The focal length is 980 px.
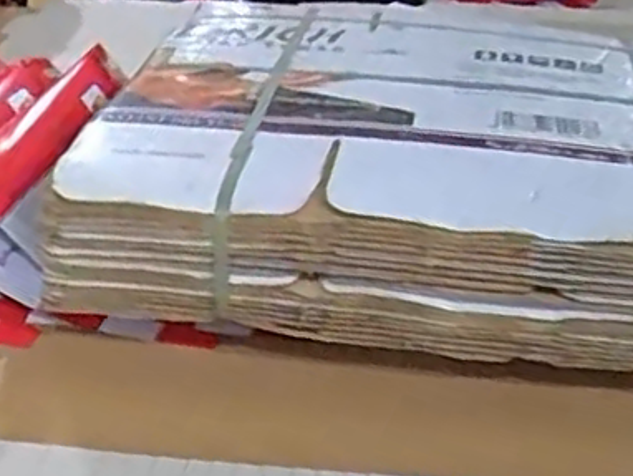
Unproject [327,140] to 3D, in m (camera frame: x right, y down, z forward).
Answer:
(0.008, -0.068, 0.686)

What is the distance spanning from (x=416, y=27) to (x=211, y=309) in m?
0.391

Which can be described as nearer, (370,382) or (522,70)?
(370,382)

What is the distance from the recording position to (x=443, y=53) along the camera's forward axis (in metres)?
0.851

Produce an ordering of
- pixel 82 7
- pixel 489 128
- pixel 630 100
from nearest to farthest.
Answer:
pixel 489 128 < pixel 630 100 < pixel 82 7

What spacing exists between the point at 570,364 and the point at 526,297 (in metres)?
0.055

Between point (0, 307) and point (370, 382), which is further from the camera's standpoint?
point (0, 307)

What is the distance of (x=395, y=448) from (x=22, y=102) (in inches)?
18.25

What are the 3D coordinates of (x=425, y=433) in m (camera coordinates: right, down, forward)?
(0.069, 0.124, 0.615)

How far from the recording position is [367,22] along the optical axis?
36.33 inches

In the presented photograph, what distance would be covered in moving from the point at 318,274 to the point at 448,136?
0.493 ft

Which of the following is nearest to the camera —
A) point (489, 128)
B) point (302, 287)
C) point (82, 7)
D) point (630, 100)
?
point (302, 287)

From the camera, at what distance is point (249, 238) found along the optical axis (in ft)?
2.016

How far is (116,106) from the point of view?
0.732 m

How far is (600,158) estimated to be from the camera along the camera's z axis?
2.214ft

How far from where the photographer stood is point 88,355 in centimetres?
67.6

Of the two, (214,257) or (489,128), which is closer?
(214,257)

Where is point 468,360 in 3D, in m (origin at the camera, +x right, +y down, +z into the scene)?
(0.099, 0.080, 0.631)

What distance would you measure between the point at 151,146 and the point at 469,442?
291 mm

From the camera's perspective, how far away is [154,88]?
0.795 meters

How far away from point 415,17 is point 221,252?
42.3cm

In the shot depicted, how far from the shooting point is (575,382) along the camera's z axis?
0.639 meters

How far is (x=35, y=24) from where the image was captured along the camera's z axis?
1.420 m
